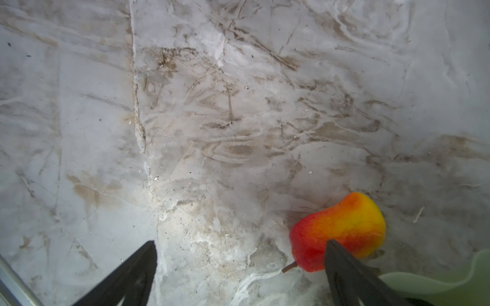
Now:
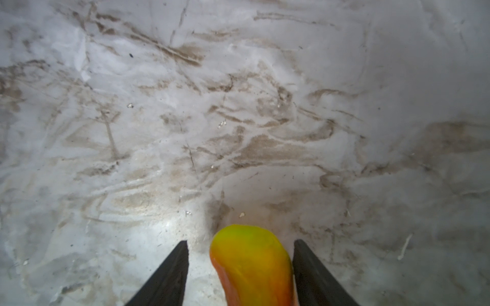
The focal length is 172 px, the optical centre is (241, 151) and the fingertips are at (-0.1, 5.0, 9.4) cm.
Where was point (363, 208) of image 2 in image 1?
[393, 182]
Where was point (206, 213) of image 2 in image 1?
[286, 166]
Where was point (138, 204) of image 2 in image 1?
[241, 152]
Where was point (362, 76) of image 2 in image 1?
[401, 97]
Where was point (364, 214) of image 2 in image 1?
[393, 186]
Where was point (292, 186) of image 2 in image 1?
[346, 159]
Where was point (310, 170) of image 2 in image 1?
[360, 151]
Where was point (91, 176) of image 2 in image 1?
[212, 128]
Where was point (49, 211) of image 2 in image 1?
[179, 146]
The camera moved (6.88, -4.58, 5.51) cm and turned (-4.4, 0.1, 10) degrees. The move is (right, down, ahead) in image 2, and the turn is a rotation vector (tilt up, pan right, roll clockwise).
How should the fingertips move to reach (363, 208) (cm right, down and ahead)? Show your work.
Same point in image 1: (393, 182)
Lens distortion: small
Corrected for the turn = (393, 182) rotated by (4.4, -0.1, -10) degrees = (394, 142)
Disparity in y = 142 - 208 = -66 px
Pixels from centre = 142 - 151 = -9 px
Depth = (focal length * move down - pixels from centre * move ahead) / disparity = (172 * (-4.58) - (-9) * 5.51) / (-66) = (-787.76 - (-49.59)) / (-66) = -738.17 / (-66) = 11.2 cm
Right of the camera ~ 8.0 cm
Down from the camera ~ 3.5 cm
From the fingertips = (right, down, depth) - fingertips = (8.0, 3.5, 11.2) - (-0.1, 5.0, 9.4) = (8.1, -1.5, 1.8) cm
Between the fingers? no
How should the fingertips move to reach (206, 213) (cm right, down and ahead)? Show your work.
Same point in image 1: (286, 166)
Lens distortion: small
Corrected for the turn = (286, 166) rotated by (4.4, -0.1, -10) degrees = (286, 145)
Disparity in x = 286 - 206 = 80 px
Pixels from centre = 286 - 241 = 45 px
Depth = (focal length * move right - pixels from centre * move ahead) / disparity = (172 * 6.88 - 45 * 5.51) / 80 = (1183.36 - 247.95) / 80 = 935.41 / 80 = 11.7 cm
Right of the camera ~ -2.4 cm
Down from the camera ~ 3.9 cm
From the fingertips = (right, down, depth) - fingertips = (-2.4, 3.9, 11.7) - (-0.1, 5.0, 9.4) = (-2.3, -1.1, 2.3) cm
Between the fingers? no
